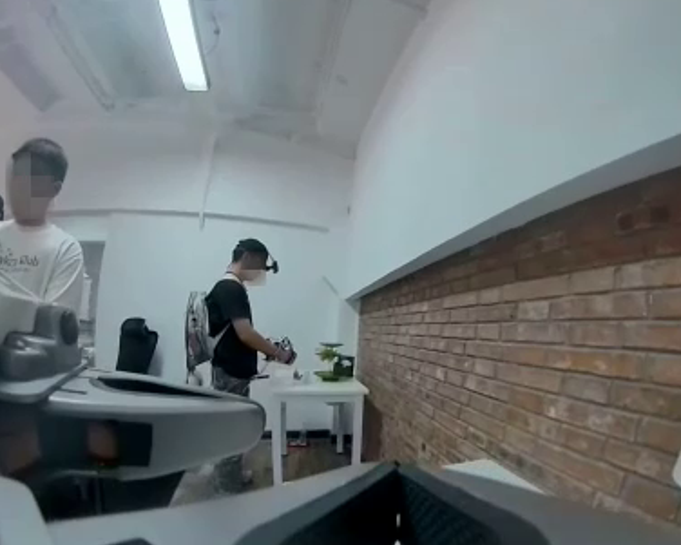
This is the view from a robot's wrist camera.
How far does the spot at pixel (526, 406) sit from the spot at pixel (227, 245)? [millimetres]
2685 millimeters.
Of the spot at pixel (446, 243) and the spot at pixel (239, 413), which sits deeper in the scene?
The spot at pixel (446, 243).
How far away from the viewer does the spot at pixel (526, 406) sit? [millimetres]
529 millimeters.
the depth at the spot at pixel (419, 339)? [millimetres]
1237 millimeters.
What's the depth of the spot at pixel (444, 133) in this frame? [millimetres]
957 millimeters.
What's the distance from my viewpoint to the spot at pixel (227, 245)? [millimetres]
2648 millimeters.
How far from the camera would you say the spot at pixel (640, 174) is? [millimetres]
305 millimeters.
